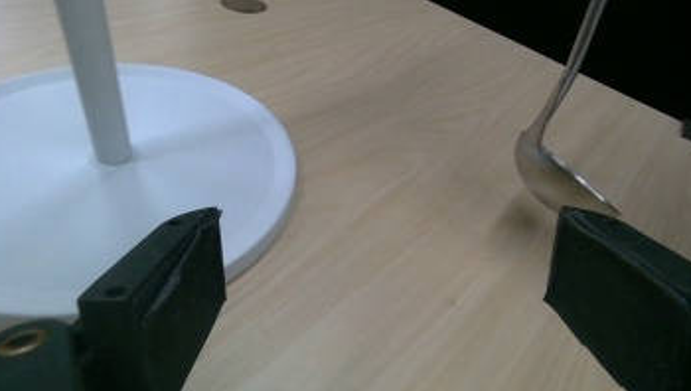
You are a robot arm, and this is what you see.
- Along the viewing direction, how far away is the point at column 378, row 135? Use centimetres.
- Roughly 33 centimetres
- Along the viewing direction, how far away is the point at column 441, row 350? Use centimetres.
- Roughly 21 centimetres
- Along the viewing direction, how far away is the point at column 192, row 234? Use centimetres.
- Roughly 8 centimetres
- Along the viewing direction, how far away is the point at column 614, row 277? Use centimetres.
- Roughly 8 centimetres
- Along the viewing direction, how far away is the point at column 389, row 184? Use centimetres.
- Roughly 29 centimetres
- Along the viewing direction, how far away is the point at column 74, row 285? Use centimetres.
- Roughly 18 centimetres
